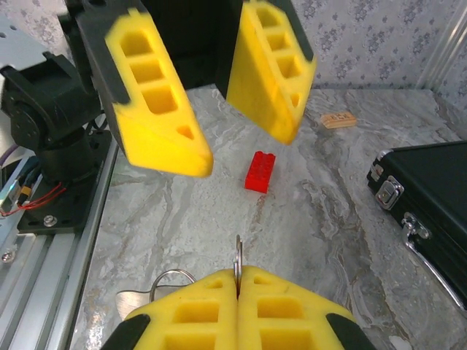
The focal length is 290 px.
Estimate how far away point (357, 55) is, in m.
0.665
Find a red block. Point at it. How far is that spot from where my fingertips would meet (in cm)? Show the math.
Where the fingertips would meet: pixel (237, 283), depth ~ 9.3 cm
Red block: pixel (258, 176), depth ~ 38.8 cm
Forward = object depth - fingertip depth = 38.8 - 9.3 = 29.5 cm
Right of the fingertips ~ 3.2 cm
Down from the fingertips ~ -3.3 cm
Total distance = sqrt(forward**2 + right**2 + down**2) = sqrt(29.5**2 + 3.2**2 + (-3.3)**2) = 29.9 cm
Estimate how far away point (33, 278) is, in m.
0.283
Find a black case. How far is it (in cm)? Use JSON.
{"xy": [417, 182], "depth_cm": 32.9}
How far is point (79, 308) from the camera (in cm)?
26.5
